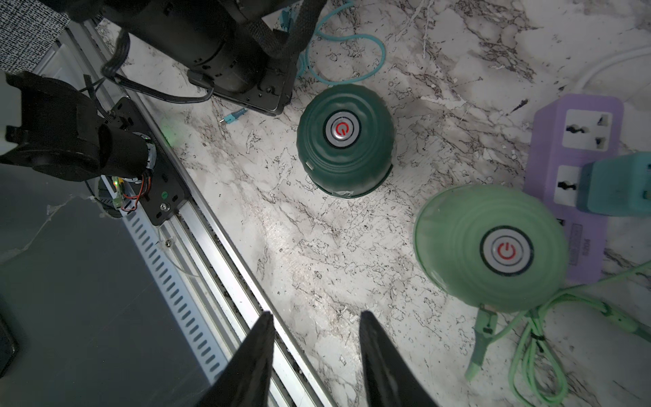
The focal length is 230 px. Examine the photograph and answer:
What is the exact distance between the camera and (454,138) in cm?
26.0

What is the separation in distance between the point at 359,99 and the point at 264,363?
16.0 cm

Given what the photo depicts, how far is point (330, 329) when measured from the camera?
0.902 ft

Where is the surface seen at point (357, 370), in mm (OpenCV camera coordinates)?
(46, 187, 264)

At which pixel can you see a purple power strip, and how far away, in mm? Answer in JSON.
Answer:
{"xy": [578, 140], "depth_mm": 208}

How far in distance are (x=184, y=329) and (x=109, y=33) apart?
0.486 meters

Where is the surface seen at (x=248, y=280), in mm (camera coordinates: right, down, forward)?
(-92, 104, 304)

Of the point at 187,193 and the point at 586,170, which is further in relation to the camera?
the point at 187,193

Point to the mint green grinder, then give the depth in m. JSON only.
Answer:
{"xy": [489, 246], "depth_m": 0.146}

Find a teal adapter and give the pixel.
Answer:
(616, 183)

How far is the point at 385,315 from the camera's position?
0.860ft

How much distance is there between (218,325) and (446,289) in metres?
0.285

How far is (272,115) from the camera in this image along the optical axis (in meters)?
0.230

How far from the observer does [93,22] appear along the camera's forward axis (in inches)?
16.34

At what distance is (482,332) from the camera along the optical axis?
0.144 meters

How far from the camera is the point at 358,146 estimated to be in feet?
0.546

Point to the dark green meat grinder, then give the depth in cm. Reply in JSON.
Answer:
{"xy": [345, 140], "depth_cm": 16.9}

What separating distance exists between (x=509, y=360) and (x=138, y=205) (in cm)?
50.9

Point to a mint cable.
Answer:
(533,386)

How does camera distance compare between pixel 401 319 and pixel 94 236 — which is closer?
pixel 401 319

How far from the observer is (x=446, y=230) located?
0.509ft

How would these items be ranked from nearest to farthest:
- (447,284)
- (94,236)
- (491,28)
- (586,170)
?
(447,284) < (586,170) < (491,28) < (94,236)
